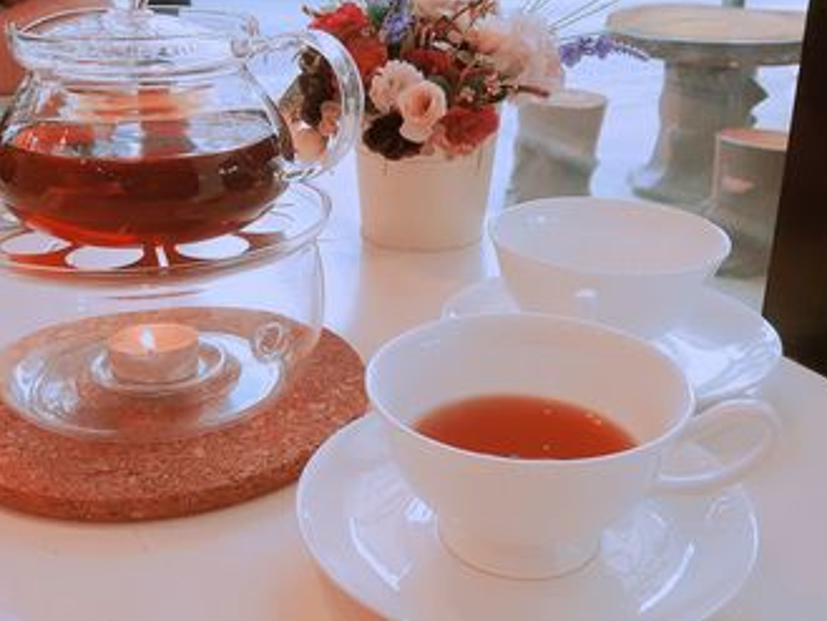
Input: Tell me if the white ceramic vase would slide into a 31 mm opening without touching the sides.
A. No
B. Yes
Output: A
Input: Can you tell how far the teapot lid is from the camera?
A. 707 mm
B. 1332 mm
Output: A
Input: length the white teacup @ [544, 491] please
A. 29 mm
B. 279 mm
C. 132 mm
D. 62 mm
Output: C
